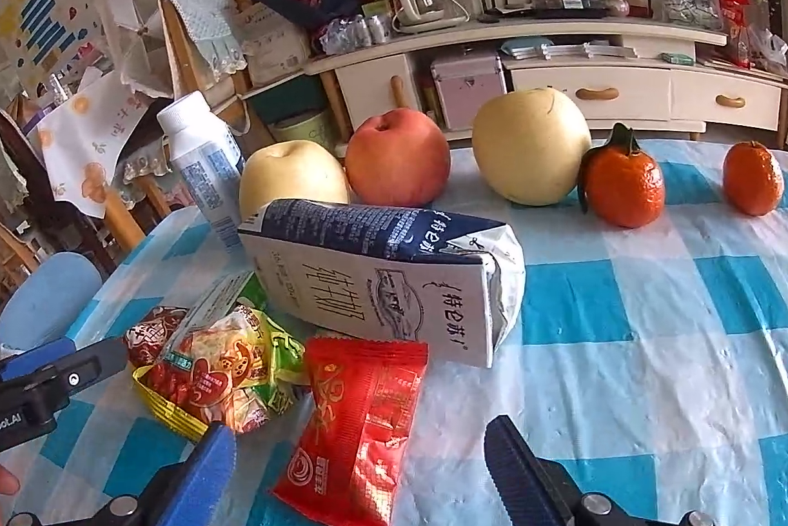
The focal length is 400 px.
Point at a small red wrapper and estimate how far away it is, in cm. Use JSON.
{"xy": [340, 477], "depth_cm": 13.7}
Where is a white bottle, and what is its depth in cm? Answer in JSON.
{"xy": [204, 151], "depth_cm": 25.8}
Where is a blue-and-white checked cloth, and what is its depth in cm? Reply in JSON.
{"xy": [692, 361], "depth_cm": 12.9}
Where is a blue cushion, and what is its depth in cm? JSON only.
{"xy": [58, 291], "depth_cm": 57.1}
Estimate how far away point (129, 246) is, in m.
1.258
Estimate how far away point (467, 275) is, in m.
0.133
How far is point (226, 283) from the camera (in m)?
0.237
